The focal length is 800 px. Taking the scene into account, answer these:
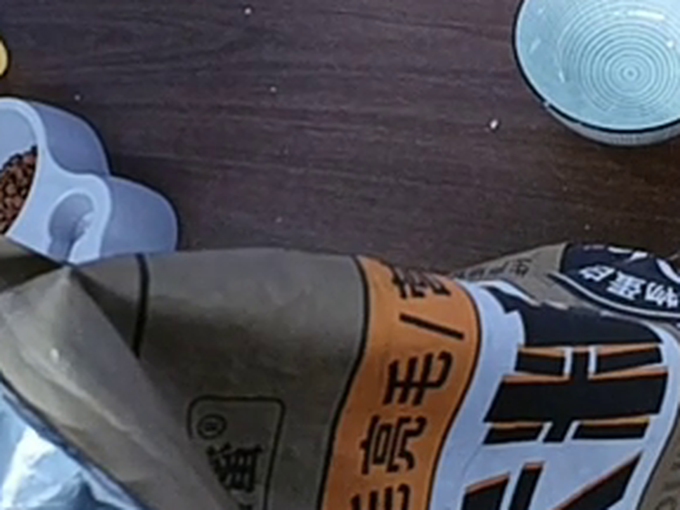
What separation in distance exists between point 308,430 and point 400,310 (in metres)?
0.027

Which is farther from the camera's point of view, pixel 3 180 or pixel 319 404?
pixel 3 180

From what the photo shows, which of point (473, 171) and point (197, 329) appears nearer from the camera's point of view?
point (197, 329)

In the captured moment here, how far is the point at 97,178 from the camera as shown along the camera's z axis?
45.0cm

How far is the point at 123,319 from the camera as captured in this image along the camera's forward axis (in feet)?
0.374

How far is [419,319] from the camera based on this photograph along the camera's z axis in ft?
0.459

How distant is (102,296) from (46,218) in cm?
36.9

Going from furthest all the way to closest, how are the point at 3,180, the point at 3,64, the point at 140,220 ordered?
the point at 3,64 → the point at 3,180 → the point at 140,220

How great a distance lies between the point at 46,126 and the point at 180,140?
0.294 ft

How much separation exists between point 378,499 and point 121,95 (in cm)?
46.5

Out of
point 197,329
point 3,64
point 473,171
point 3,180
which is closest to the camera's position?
point 197,329

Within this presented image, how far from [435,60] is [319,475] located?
0.365 meters

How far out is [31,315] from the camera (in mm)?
103

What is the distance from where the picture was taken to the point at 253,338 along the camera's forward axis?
123mm

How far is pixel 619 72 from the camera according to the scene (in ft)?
1.259

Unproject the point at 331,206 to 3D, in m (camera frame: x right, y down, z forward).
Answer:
(-0.005, -0.027, 0.447)

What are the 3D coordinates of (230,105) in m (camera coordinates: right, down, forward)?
(-0.070, -0.096, 0.502)

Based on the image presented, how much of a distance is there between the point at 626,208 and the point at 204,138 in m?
0.262

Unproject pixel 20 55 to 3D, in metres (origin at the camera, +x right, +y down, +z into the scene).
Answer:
(-0.262, -0.163, 0.609)

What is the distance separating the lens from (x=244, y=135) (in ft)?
1.604

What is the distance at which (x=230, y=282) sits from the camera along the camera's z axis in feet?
0.406

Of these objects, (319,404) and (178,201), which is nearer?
(319,404)

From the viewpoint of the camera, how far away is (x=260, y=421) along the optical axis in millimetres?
123
